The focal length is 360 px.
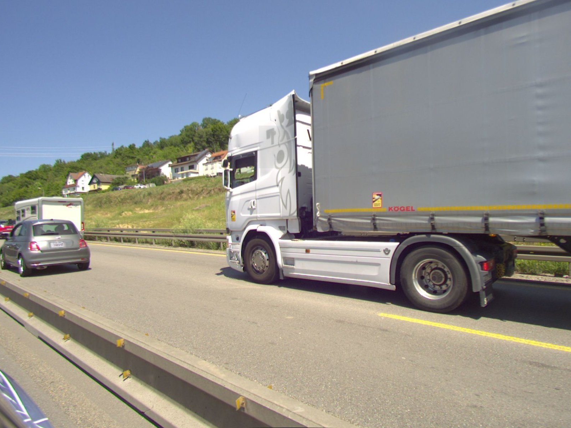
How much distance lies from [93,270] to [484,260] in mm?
9382

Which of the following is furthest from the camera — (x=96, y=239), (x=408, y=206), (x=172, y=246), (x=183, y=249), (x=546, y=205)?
(x=172, y=246)

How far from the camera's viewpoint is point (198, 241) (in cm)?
1605

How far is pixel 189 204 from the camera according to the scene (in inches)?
2484

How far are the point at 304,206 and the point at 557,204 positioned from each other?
391 centimetres

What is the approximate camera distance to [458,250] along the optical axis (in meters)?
4.88

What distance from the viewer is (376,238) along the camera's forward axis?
7273mm

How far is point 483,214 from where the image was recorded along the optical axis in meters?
4.70

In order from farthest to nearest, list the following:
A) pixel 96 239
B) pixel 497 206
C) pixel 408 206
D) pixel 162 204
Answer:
pixel 162 204 > pixel 96 239 > pixel 408 206 > pixel 497 206

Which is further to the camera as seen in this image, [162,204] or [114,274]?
[162,204]

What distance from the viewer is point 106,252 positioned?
9495mm

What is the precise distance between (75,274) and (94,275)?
86 centimetres

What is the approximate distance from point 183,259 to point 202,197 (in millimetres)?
59563

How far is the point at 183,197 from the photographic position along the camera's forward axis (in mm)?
75222

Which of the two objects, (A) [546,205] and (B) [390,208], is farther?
(B) [390,208]

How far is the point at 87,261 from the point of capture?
8.99 meters

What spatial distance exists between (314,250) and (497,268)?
2973mm

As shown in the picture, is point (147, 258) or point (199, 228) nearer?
point (147, 258)

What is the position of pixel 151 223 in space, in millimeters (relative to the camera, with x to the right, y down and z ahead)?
(-15814, 1142, 42438)

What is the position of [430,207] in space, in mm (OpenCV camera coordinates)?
(2118, -96, 5128)

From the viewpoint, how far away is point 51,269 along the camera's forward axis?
8466 millimetres

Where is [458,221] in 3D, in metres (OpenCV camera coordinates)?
(2.40, 0.10, 4.88)

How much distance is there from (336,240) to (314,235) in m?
0.43
